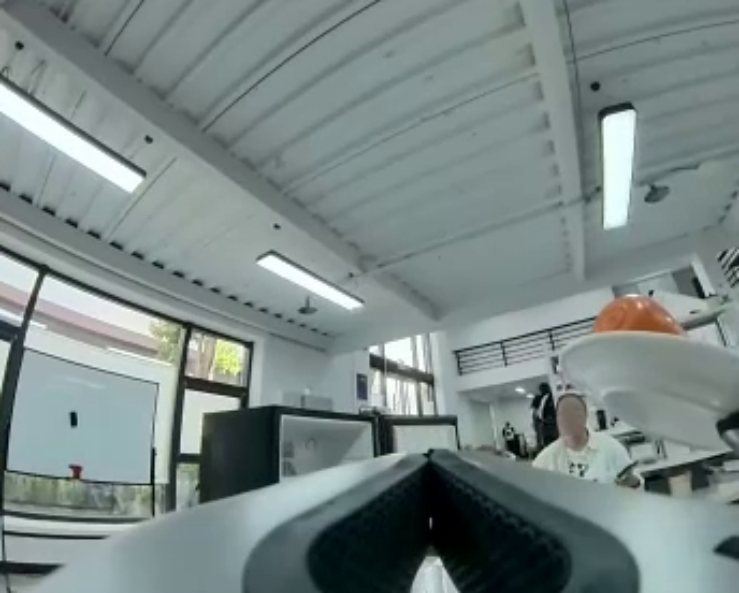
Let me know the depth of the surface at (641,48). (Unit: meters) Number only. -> 1.168
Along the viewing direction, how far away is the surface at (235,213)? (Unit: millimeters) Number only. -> 2588
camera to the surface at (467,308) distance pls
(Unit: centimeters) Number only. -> 421.4
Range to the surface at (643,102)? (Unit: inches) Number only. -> 57.9
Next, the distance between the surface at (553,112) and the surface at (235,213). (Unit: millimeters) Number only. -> 2417
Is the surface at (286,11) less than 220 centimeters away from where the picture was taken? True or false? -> true
